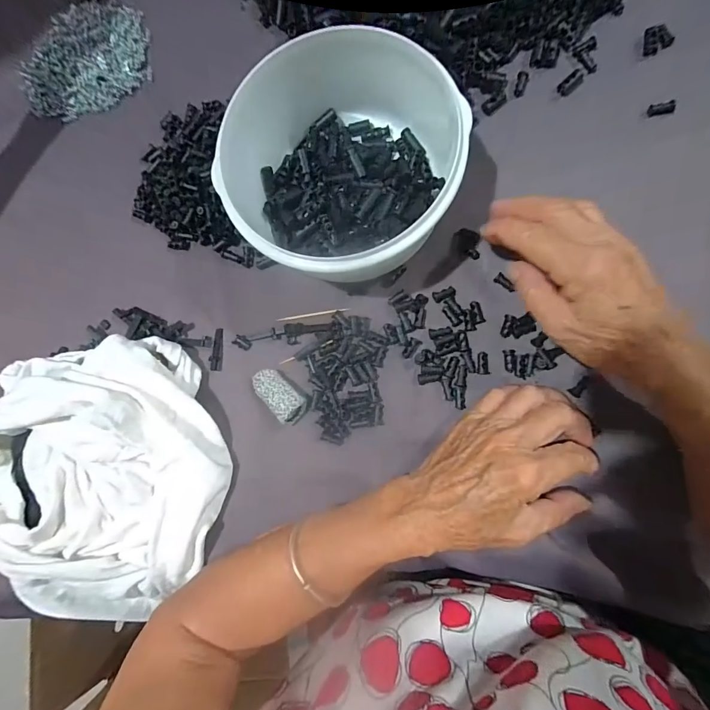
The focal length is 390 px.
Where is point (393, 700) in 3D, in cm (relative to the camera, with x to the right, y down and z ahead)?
(2.1, 19.3, 21.7)

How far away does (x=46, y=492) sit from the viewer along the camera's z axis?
0.298m

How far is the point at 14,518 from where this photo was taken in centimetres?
30.4

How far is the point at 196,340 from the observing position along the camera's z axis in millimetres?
329

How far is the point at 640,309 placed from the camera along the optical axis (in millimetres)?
210

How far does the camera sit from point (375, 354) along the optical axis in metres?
0.304

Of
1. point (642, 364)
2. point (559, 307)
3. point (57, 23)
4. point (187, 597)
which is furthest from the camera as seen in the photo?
point (57, 23)

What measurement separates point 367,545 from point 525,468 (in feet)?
0.352

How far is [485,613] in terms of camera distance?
0.912 feet

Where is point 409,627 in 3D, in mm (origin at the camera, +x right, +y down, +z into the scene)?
(36, 181, 258)

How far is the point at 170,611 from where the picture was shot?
10.32 inches

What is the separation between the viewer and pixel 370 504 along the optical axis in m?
0.259

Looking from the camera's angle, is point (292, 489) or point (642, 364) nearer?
point (642, 364)

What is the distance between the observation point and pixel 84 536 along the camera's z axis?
0.294m

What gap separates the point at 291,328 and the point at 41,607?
11.75 inches

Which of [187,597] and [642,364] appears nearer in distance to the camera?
[642,364]

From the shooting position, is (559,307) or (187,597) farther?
(187,597)

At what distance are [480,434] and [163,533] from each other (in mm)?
241

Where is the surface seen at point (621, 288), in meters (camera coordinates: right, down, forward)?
(0.145, -0.036, 0.211)

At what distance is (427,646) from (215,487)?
0.598ft

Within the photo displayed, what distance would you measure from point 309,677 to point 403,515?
0.129 m

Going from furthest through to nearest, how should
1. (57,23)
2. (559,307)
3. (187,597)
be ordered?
(57,23), (187,597), (559,307)

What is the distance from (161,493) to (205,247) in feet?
0.661
